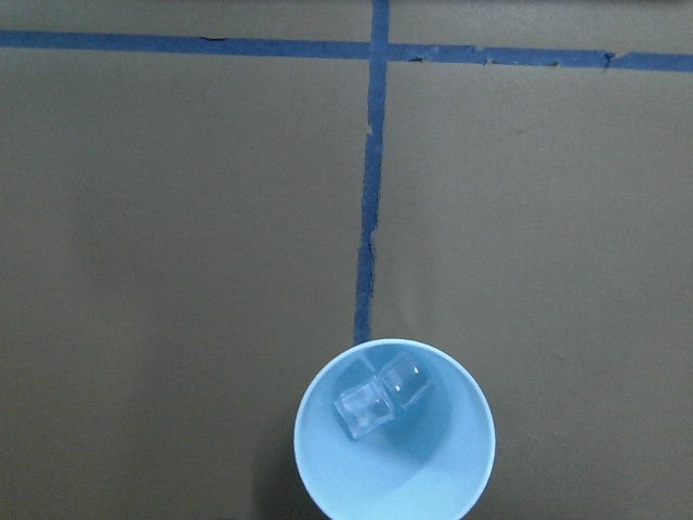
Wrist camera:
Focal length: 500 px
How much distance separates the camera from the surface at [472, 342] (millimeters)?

About 273 millimeters from the camera.

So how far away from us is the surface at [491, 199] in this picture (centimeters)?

Close to 27.5 centimeters.

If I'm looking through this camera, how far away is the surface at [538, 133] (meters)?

That's 0.275 meters.

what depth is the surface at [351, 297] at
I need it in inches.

I'd say 10.9 inches.

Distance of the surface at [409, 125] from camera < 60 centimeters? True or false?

true

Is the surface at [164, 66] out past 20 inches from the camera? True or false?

false

